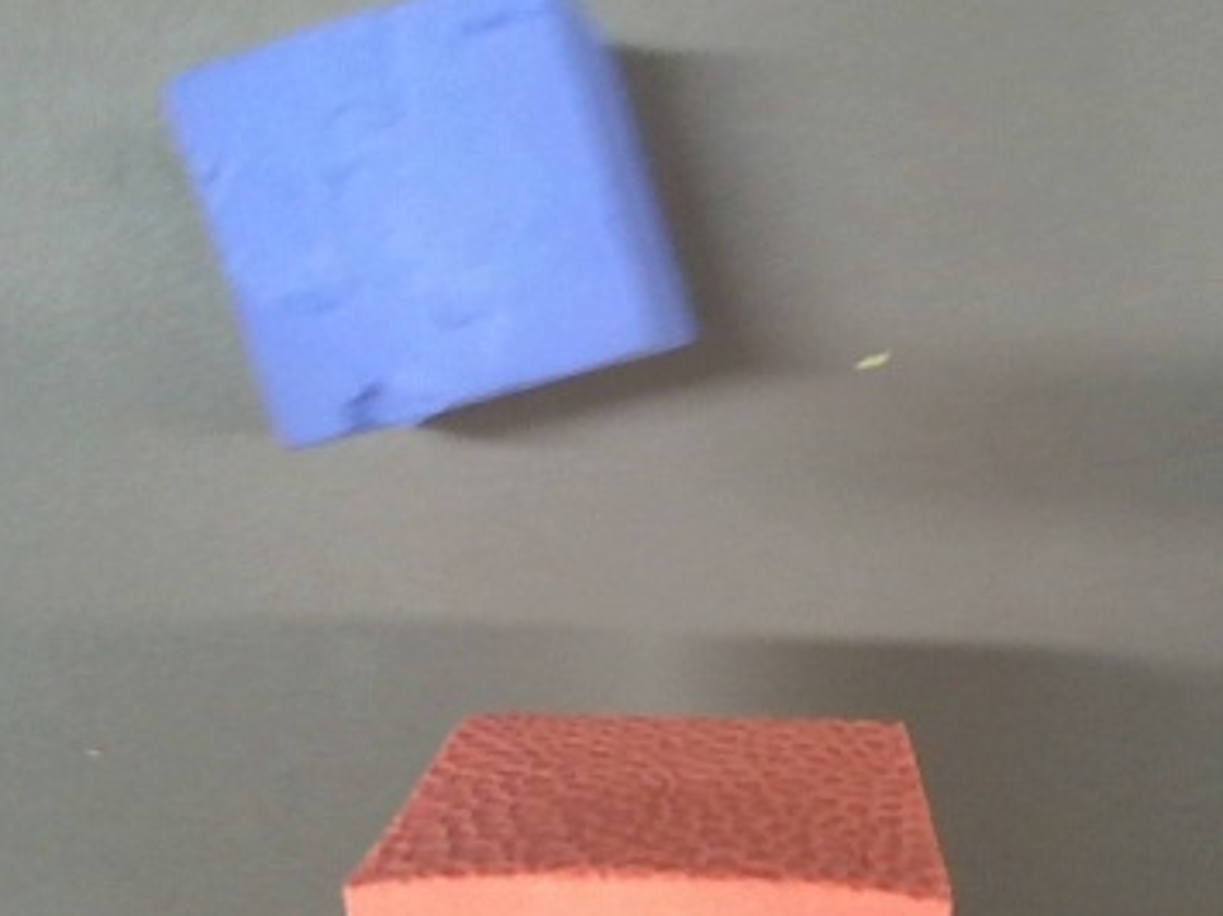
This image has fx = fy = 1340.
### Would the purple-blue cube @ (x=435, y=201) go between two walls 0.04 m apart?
No.

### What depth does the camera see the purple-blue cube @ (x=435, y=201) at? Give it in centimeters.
The depth is 19.7 cm.

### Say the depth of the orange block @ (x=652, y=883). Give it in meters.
The depth is 0.134 m.

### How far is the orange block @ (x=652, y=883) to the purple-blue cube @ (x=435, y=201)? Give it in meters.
Looks like 0.113 m.

